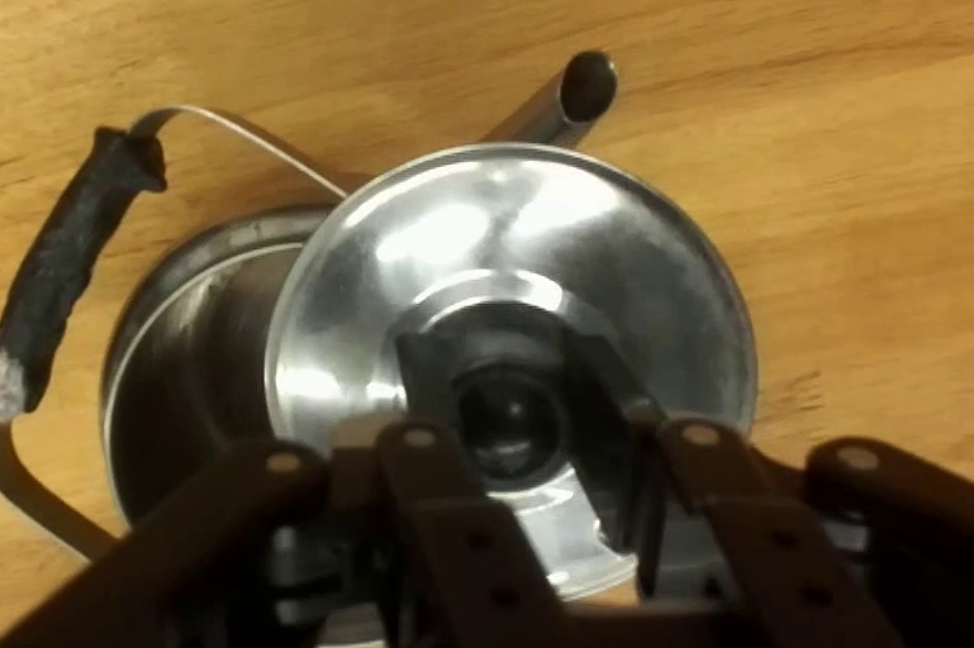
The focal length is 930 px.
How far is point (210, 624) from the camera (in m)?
0.098
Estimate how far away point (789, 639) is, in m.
0.083
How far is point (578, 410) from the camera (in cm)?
16.7
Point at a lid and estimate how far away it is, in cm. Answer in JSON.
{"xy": [513, 222], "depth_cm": 17.6}
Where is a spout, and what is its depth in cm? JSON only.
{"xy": [552, 120], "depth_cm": 18.8}
